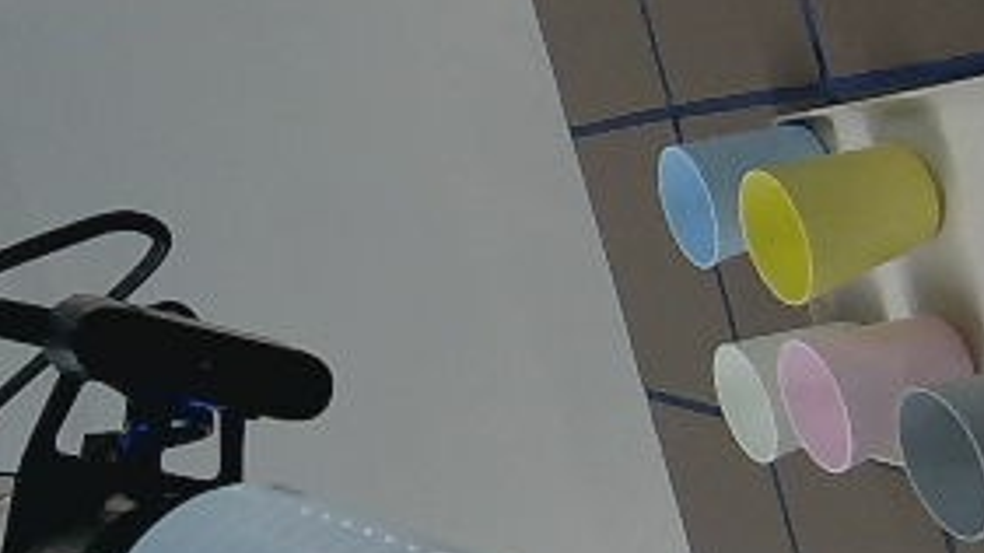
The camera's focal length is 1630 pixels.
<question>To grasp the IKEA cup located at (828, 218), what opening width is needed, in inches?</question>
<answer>Roughly 2.5 in</answer>
